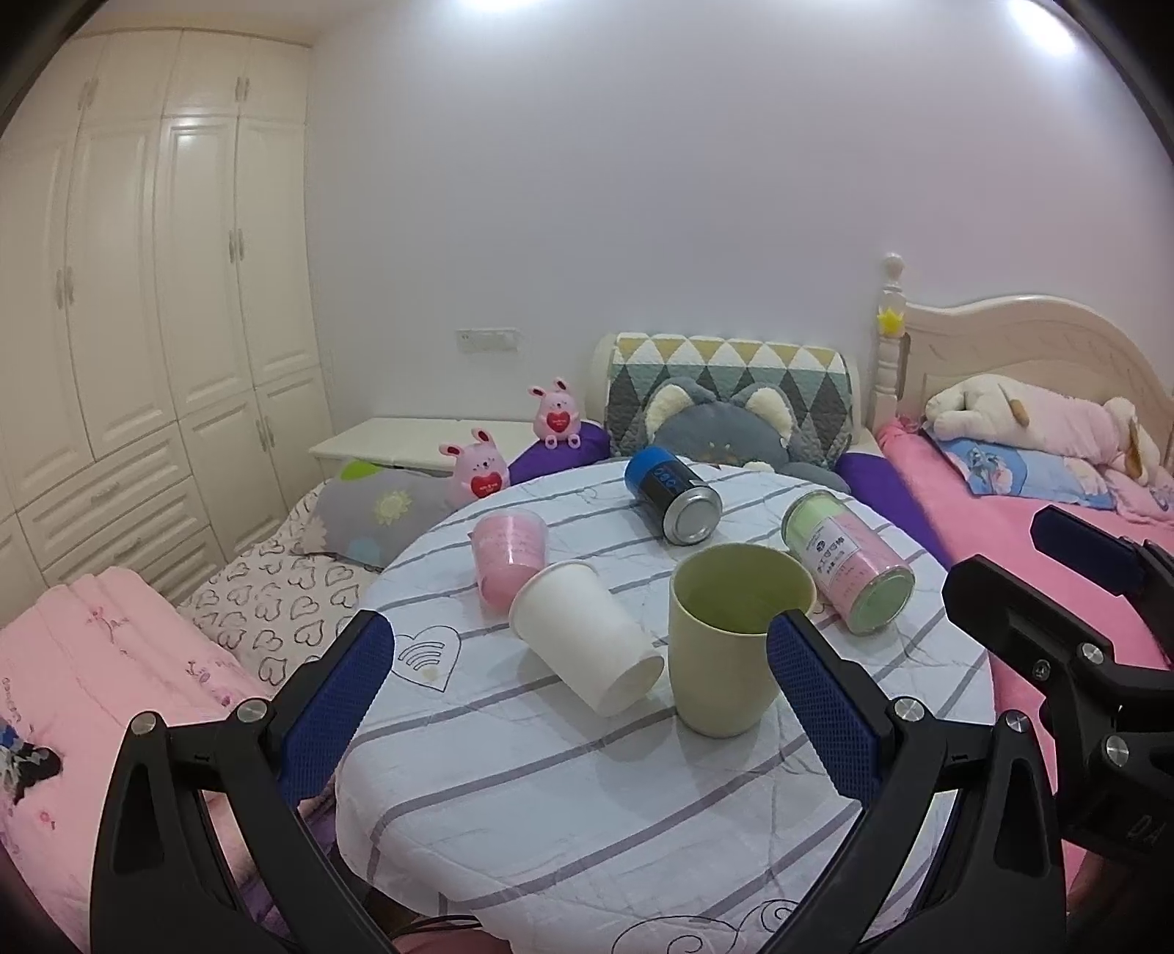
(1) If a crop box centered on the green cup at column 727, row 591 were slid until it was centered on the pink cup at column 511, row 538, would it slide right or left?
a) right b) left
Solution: b)
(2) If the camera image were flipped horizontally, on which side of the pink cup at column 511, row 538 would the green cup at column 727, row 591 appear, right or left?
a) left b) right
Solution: a)
